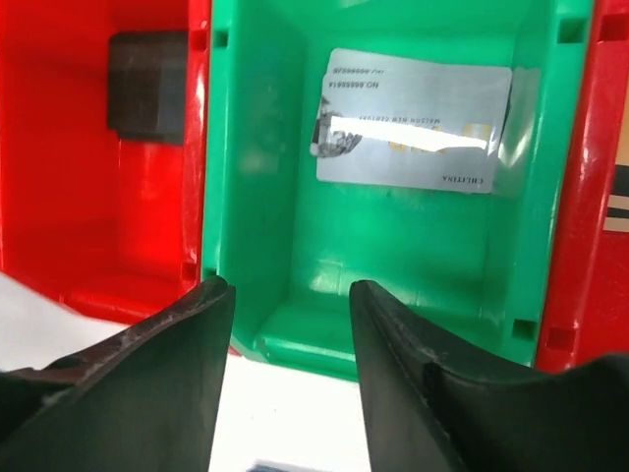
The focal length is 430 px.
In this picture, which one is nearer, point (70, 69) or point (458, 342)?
point (458, 342)

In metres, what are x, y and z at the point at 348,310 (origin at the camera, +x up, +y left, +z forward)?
(-0.040, -0.018, 0.230)

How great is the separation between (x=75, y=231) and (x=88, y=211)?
14 millimetres

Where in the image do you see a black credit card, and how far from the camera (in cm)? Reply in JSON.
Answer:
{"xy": [146, 88], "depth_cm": 23.3}

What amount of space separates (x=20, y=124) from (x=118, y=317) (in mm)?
109

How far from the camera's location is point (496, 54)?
0.635 ft

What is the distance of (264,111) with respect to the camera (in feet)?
0.605

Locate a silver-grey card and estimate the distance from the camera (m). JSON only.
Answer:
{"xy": [413, 120], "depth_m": 0.208}

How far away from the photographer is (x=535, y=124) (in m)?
0.130

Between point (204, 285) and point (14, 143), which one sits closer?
point (204, 285)

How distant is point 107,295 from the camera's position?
0.234m

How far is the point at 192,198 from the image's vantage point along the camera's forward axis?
0.167 metres

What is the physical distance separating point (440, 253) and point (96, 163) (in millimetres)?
201

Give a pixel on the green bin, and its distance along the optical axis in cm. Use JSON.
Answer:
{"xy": [307, 285], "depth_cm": 23.7}

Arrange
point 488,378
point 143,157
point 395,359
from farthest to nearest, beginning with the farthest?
point 143,157 > point 395,359 > point 488,378

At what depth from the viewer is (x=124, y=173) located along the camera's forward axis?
26.3 cm

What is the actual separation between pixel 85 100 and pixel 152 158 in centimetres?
4.8

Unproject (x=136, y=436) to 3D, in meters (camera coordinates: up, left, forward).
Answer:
(-0.030, 0.027, 0.063)

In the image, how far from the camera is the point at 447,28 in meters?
0.196

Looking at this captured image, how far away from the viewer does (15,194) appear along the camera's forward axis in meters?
0.203
